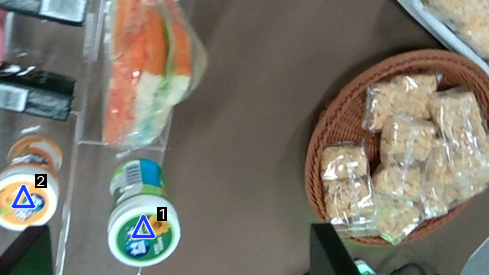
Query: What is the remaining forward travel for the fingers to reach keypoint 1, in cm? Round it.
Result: 17
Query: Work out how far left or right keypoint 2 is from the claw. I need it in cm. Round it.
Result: 15 left
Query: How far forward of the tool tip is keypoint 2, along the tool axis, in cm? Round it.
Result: 21
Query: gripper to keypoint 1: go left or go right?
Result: left
